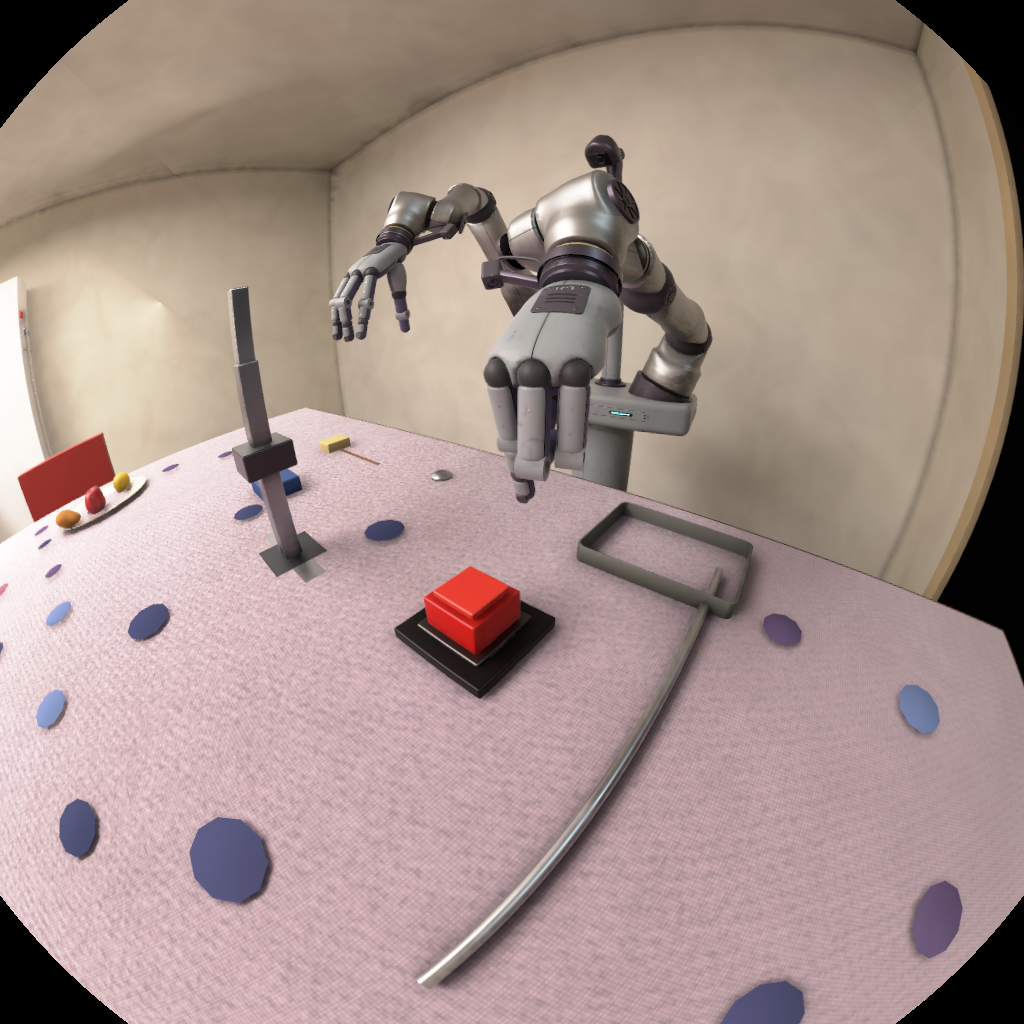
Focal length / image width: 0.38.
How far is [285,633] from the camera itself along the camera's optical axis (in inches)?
12.01

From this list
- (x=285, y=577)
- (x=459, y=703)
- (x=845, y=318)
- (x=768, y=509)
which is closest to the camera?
(x=459, y=703)

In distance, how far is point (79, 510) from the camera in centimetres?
52.2

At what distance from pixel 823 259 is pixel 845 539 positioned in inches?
47.52

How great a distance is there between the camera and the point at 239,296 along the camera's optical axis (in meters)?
0.270

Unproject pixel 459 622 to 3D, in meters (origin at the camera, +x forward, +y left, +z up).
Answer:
(0.274, 0.039, -0.081)

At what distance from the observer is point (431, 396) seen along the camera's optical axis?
2.650 m

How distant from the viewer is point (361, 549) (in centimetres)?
43.0

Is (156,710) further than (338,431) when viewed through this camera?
No

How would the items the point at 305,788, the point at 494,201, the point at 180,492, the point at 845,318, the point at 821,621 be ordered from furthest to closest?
the point at 845,318, the point at 494,201, the point at 180,492, the point at 821,621, the point at 305,788

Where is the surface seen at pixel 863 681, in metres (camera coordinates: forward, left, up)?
(0.223, -0.321, -0.155)

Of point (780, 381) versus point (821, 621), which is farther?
point (780, 381)

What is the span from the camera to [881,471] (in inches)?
42.66

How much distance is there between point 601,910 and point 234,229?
392.8 cm

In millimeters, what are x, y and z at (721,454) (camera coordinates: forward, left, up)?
(1571, -957, 263)

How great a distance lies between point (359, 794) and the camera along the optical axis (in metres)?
0.185

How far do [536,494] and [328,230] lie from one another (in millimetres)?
3776

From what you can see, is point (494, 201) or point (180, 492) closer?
point (180, 492)

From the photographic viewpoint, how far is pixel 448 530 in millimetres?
468

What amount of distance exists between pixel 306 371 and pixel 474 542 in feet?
11.479

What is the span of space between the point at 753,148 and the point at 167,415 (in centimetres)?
404.5

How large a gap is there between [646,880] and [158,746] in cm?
35.9

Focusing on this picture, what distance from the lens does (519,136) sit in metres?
1.401
